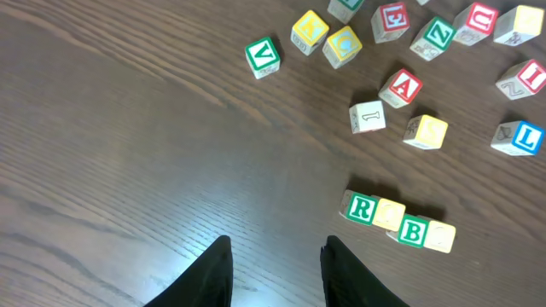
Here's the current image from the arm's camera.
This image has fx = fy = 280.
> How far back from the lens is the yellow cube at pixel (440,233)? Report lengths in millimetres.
298 millimetres.
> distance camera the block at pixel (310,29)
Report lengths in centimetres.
30.1 centimetres.
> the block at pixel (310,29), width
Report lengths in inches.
1.5 inches.
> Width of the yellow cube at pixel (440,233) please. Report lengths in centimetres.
3.0 centimetres.
